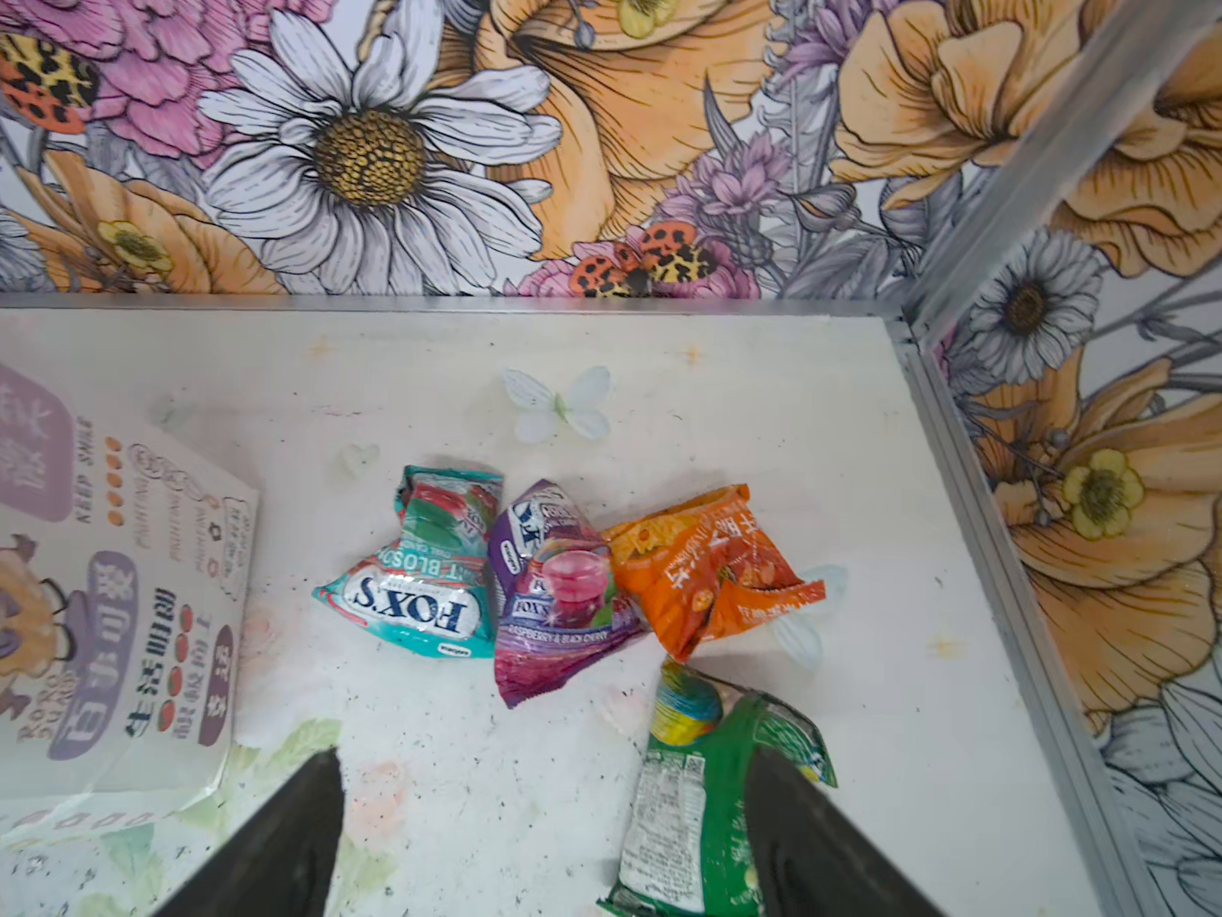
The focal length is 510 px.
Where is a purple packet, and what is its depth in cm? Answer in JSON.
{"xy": [571, 619], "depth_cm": 33.5}
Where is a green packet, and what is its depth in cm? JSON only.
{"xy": [689, 870], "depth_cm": 27.6}
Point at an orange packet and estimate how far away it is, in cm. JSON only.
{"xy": [709, 578], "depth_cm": 33.2}
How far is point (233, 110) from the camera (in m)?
0.425
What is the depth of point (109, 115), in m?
0.432
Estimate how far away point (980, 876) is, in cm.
31.8
